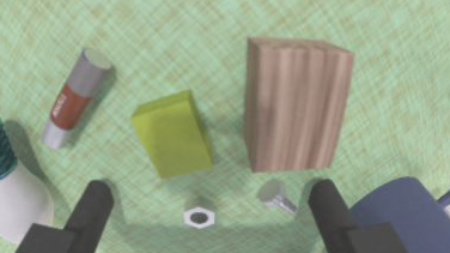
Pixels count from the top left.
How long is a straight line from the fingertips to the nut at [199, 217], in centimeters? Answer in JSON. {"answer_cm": 2.2}
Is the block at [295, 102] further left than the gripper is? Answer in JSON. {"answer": false}
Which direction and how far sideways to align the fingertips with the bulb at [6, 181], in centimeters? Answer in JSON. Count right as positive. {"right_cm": -10.3}
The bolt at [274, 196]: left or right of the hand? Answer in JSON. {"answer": "right"}
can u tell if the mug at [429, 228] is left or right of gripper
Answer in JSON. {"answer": "right"}
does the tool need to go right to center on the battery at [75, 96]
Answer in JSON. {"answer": false}
